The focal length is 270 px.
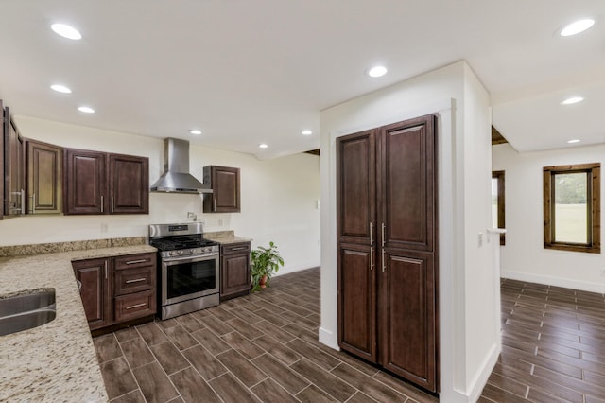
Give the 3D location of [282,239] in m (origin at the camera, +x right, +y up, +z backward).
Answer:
(-0.44, -0.83, -5.84)

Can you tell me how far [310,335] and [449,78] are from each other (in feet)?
9.37

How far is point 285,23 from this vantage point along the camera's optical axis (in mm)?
1573

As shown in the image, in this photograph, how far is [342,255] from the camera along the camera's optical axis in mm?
2680

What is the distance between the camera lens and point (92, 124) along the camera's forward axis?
3.45 m

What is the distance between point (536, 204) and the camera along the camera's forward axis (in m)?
5.06

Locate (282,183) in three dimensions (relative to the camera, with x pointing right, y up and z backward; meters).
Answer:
(-0.45, 0.38, -5.91)

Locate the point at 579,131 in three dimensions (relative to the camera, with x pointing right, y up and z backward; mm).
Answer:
(3864, 971, -3768)

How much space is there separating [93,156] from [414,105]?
3745 millimetres

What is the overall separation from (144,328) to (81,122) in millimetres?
2673

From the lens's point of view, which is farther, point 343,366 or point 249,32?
point 343,366

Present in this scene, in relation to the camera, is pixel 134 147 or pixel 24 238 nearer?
pixel 24 238

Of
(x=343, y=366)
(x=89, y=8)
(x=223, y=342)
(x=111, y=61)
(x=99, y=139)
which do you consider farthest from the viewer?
(x=99, y=139)

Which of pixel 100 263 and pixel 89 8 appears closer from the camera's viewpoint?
pixel 89 8

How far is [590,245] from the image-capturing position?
465 centimetres

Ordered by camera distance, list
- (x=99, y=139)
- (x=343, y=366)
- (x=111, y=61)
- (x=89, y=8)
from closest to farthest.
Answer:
(x=89, y=8) → (x=111, y=61) → (x=343, y=366) → (x=99, y=139)

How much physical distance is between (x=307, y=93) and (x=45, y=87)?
91.3 inches

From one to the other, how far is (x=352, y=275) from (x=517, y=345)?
1993mm

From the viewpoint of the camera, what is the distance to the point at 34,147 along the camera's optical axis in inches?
107

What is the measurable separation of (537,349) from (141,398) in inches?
147

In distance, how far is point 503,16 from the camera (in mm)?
1503

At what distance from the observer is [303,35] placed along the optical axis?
168 cm

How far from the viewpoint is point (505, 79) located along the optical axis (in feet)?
7.38
